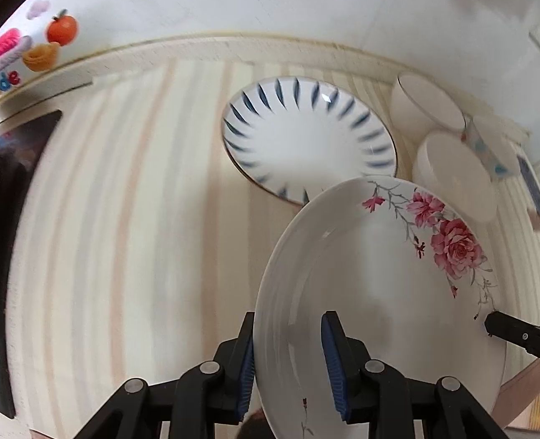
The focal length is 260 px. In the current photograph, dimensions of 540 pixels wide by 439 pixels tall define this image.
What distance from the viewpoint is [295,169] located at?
0.25 m

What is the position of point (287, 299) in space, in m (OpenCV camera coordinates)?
(0.009, 0.039, 0.120)

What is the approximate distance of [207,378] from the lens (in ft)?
0.21

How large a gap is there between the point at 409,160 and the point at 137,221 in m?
0.31

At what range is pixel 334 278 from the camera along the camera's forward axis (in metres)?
0.14

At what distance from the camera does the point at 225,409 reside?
0.06 meters

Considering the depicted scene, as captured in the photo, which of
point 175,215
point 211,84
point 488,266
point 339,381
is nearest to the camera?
point 339,381

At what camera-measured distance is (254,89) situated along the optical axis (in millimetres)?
262

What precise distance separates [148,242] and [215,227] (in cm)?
6.0

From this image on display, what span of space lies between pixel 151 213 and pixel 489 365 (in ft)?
0.99

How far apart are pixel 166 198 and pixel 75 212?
102mm

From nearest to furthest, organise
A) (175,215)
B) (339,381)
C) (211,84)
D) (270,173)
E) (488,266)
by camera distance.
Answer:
(339,381), (488,266), (175,215), (270,173), (211,84)

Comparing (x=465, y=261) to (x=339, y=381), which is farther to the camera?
(x=465, y=261)

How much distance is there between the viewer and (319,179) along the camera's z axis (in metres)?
0.24

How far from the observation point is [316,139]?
268 mm

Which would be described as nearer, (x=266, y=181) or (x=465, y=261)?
(x=465, y=261)

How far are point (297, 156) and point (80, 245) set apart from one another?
22.8cm

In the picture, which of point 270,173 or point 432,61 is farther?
point 432,61

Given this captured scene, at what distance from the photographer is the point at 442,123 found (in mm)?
242

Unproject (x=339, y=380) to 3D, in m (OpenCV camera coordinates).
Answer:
(0.021, 0.050, 0.066)

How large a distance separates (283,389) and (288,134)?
239mm

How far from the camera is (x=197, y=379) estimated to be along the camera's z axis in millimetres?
64

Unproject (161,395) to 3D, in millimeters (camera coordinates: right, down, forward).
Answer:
(-36, 53, 61)
